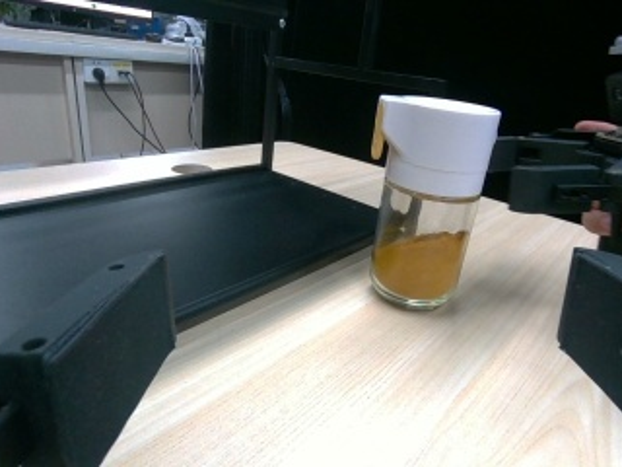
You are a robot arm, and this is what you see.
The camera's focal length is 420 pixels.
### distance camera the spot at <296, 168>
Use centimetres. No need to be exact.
58cm from the camera.

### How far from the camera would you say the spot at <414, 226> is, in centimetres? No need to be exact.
Somewhere near 25cm.

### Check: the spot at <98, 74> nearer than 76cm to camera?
Nope.

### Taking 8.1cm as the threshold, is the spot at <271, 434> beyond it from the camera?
Yep.

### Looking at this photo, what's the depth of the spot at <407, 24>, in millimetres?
1161mm or so.

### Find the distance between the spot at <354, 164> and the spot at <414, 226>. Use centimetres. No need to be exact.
Roughly 40cm.

